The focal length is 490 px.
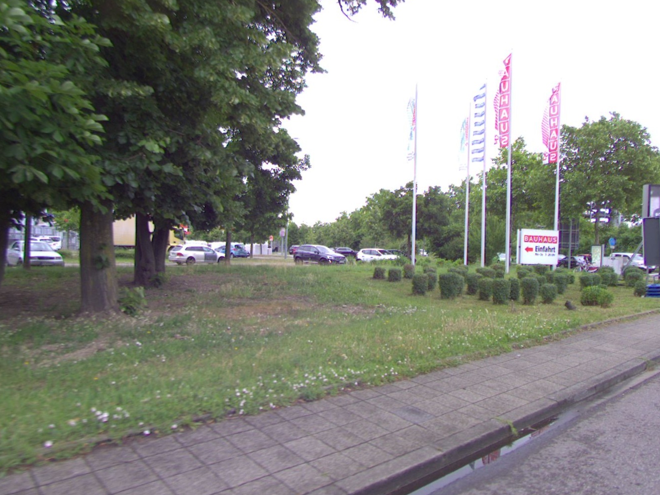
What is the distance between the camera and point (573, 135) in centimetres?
4434

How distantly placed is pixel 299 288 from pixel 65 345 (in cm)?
925

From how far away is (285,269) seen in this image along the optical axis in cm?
2149

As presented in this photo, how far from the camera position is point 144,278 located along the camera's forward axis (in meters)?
15.4

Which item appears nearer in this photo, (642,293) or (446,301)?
(446,301)

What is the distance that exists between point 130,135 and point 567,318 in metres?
8.39

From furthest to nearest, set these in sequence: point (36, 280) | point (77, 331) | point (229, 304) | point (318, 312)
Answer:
1. point (36, 280)
2. point (229, 304)
3. point (318, 312)
4. point (77, 331)

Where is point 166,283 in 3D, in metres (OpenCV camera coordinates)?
(-5.35, 1.13, 15.91)

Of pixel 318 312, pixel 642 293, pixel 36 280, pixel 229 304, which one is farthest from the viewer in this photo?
pixel 642 293

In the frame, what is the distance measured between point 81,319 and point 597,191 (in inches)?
1618

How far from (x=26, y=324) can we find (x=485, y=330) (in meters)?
7.05

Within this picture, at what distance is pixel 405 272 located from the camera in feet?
66.7

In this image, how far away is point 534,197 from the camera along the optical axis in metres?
56.2

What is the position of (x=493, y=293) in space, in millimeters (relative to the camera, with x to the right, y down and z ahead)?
(4529, 1239, 13893)

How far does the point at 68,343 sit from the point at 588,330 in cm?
839

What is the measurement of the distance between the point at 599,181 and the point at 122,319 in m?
42.1

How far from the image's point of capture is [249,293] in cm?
1360

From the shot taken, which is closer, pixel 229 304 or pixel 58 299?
pixel 229 304

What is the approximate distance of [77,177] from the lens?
6759 millimetres

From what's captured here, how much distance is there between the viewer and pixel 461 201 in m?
70.7

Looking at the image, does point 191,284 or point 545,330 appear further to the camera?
point 191,284

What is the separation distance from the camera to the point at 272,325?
858cm

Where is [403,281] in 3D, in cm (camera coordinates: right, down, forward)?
(275, 124, 1872)
